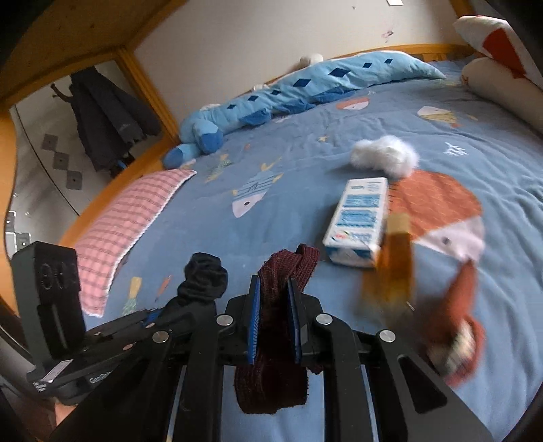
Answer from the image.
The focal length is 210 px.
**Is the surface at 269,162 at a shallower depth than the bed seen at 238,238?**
no

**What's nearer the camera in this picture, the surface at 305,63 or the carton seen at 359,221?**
the carton seen at 359,221

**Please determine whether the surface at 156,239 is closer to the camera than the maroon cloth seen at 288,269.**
no

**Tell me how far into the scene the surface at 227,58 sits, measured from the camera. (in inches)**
33.5 inches

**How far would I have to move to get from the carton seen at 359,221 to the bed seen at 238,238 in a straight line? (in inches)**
7.9 inches

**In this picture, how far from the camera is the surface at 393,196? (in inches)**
9.7 inches

